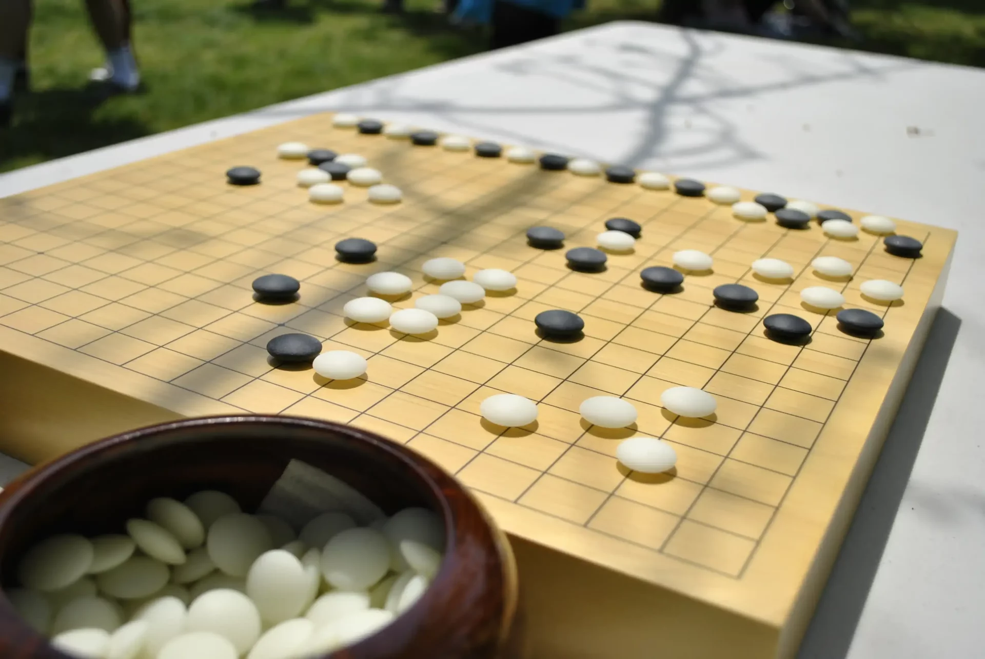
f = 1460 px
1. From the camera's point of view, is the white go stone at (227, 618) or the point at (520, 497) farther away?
point at (520, 497)
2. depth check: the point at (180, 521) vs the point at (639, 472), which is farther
point at (639, 472)
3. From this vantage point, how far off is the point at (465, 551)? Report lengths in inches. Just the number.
16.0
